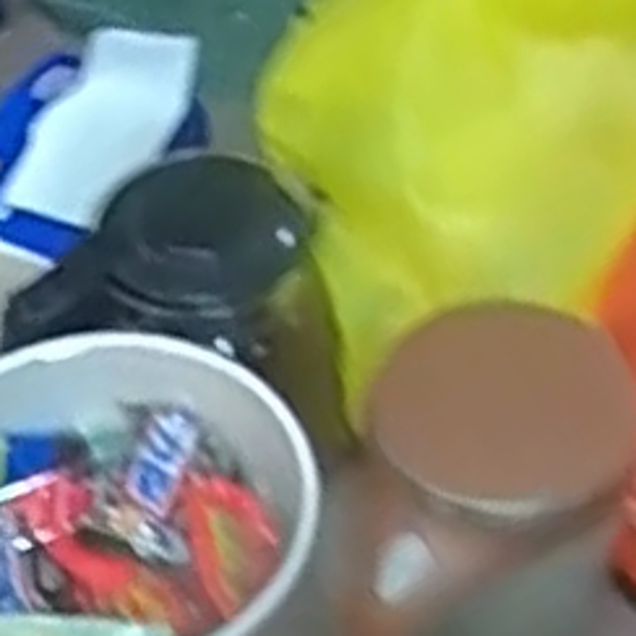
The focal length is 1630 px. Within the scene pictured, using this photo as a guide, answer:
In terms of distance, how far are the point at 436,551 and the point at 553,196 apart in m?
0.16

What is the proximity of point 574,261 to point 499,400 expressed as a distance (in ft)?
0.36

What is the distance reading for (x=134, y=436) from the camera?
1.992 feet

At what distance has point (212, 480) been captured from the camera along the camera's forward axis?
585 millimetres

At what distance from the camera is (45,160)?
701 millimetres

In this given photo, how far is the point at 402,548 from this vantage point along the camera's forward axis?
52.9 cm

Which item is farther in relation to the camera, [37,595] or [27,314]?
[27,314]

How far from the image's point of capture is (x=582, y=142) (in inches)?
24.91

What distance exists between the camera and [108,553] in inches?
22.42

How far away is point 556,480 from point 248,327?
5.69 inches

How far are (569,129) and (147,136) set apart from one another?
7.32 inches

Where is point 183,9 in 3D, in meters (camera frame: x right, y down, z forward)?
(-0.153, -0.351, 1.871)

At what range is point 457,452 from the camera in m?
0.54

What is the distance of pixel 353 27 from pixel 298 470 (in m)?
0.19

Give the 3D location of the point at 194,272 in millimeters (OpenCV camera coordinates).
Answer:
(-47, -17, 617)

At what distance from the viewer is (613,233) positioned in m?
0.64

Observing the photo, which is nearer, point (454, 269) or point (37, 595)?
point (37, 595)

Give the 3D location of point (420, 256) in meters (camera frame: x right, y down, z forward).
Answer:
(0.039, -0.023, 0.637)

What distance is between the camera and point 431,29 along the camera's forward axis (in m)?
0.64

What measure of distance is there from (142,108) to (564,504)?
0.932 feet
